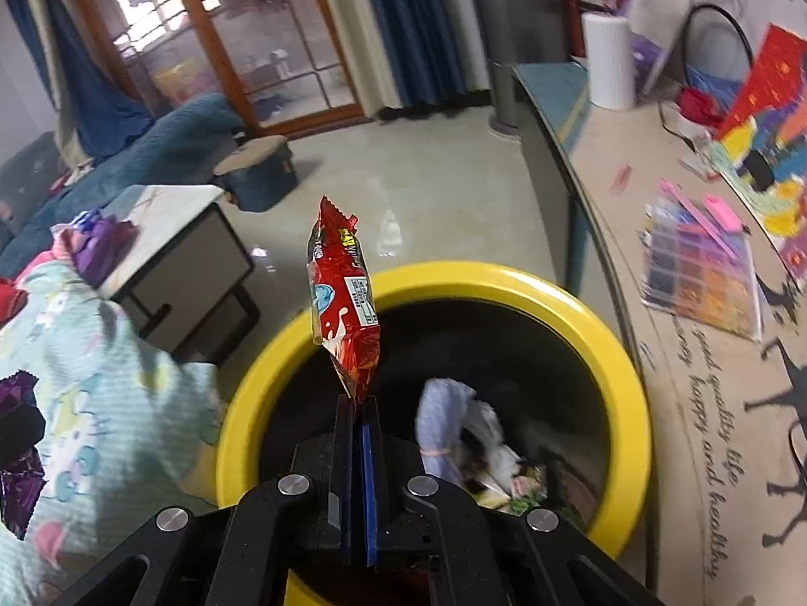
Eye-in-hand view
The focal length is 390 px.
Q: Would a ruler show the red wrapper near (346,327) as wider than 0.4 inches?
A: yes
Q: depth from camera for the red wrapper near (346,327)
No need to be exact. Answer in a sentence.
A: The red wrapper near (346,327) is at a depth of 5 inches.
